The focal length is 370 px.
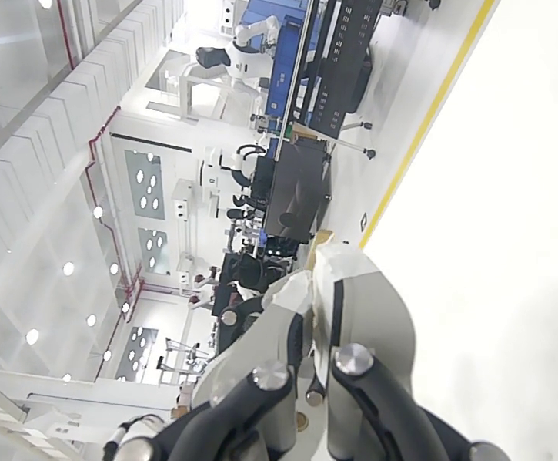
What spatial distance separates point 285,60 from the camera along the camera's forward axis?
11.080 ft

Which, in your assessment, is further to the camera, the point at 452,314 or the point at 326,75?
the point at 326,75

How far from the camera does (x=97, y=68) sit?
227.38 inches

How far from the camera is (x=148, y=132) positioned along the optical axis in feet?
21.21

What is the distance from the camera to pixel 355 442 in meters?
0.10

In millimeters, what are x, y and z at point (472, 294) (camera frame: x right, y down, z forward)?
(190, 60, 348)

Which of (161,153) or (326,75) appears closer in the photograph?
(326,75)

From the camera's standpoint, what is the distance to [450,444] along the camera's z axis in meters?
0.08

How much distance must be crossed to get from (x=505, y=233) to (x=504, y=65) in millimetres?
178

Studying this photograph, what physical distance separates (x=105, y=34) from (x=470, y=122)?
707.3 centimetres

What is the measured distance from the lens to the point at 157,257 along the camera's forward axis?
7652 millimetres

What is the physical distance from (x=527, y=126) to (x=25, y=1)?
6425 millimetres

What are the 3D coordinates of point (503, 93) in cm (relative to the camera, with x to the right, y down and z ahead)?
(22.2, -13.6, 36.4)

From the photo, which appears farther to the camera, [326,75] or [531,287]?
[326,75]

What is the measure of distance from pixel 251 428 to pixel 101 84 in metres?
6.78

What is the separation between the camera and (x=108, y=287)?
292.57 inches

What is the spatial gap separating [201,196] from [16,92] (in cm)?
294.5

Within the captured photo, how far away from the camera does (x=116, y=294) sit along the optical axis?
761.6 centimetres

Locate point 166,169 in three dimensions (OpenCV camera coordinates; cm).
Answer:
(-195.3, -110.3, 668.8)

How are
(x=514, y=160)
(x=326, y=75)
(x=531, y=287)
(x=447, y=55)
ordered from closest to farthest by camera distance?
1. (x=531, y=287)
2. (x=514, y=160)
3. (x=447, y=55)
4. (x=326, y=75)

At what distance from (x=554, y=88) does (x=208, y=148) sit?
6.21 meters

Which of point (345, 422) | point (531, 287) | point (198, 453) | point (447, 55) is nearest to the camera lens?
point (198, 453)

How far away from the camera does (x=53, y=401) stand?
4525mm
